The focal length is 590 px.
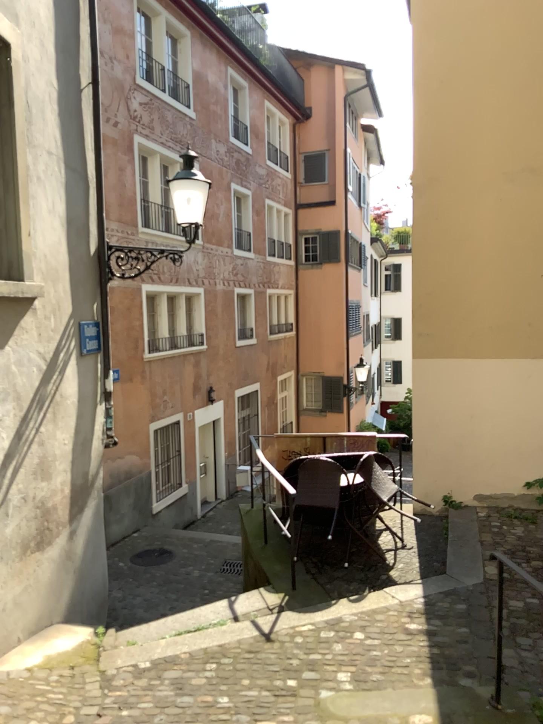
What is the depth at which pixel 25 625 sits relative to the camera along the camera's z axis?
436 centimetres

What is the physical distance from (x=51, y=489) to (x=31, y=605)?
2.94 ft

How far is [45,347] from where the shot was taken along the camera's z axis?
4680 mm

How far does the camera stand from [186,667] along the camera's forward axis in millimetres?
3736

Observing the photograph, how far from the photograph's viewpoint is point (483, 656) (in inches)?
147

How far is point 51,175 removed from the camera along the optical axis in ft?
15.6

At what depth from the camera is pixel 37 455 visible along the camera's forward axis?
453 centimetres

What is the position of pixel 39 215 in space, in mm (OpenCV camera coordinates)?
(-1767, -1099, 4508)

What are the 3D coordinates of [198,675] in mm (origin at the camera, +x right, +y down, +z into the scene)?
(-446, 1888, 3551)

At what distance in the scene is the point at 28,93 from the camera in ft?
14.1

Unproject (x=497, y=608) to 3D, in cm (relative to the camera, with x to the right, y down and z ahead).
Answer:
(120, 132, 317)

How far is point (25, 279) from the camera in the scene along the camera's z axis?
4.30 meters

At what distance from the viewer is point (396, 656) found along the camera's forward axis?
12.5 ft

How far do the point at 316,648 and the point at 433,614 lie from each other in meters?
0.98
